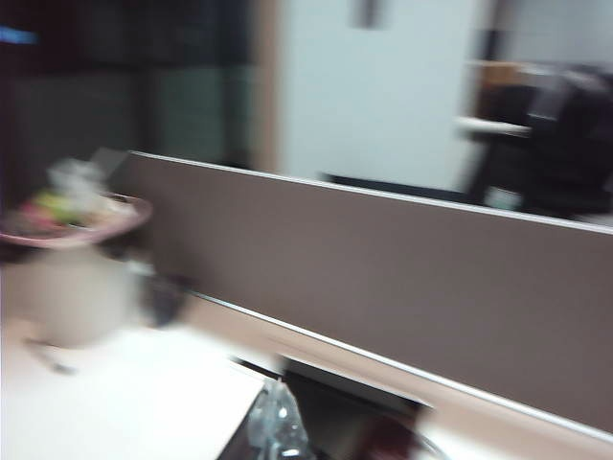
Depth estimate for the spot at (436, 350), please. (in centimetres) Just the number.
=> 75
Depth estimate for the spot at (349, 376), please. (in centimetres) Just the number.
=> 79
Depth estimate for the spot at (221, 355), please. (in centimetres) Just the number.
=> 86
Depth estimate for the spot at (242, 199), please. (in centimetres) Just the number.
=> 84
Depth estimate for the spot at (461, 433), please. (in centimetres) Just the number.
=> 68
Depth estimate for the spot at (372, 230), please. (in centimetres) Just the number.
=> 71
